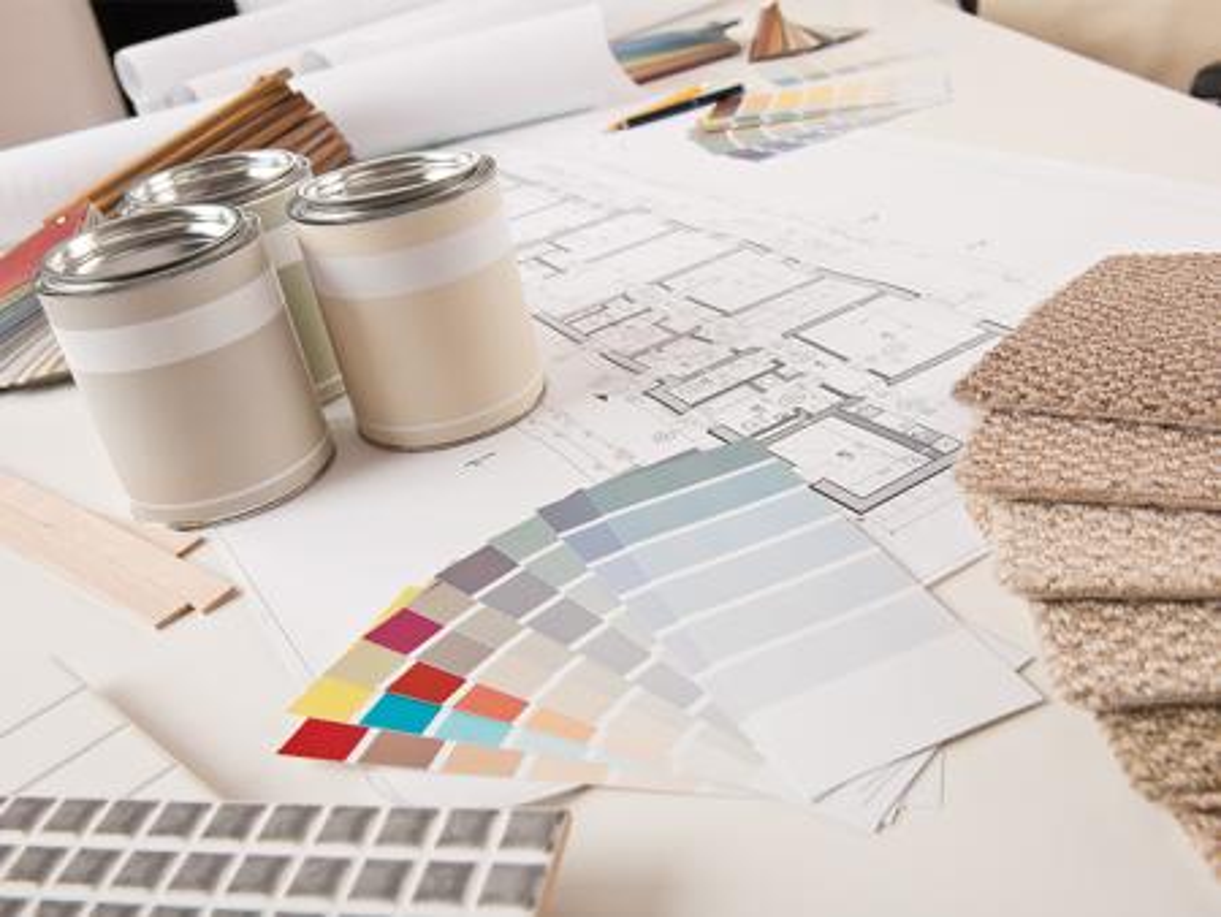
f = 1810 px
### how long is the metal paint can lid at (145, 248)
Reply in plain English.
At full length, the metal paint can lid at (145, 248) measures close to 9.9 centimeters.

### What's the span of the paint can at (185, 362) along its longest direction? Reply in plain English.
From one end to the other, the paint can at (185, 362) is roughly 13.8 centimeters.

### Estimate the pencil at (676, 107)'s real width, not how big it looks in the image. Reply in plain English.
The breadth of the pencil at (676, 107) is about 0.8 centimeters.

